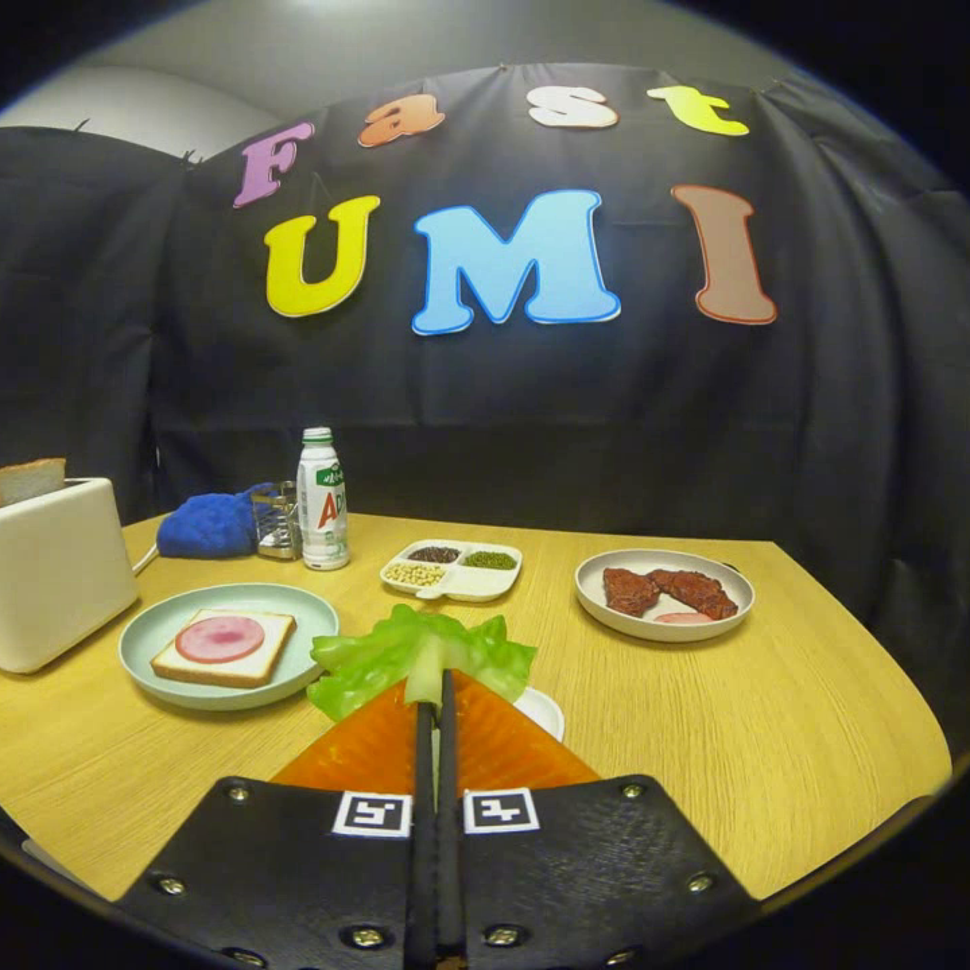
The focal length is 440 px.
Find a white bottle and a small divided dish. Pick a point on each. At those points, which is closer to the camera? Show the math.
White bottle: at (322, 509), depth ≈ 54.8 cm
Small divided dish: at (472, 584), depth ≈ 49.8 cm
Compare the depths: 49.8 < 54.8
Answer: small divided dish
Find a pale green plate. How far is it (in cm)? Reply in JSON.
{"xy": [262, 597], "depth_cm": 44.3}
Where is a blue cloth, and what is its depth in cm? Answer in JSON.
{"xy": [208, 527], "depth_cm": 58.8}
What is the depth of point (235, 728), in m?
0.253
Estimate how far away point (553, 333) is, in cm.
63.3
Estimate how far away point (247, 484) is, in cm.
95.1
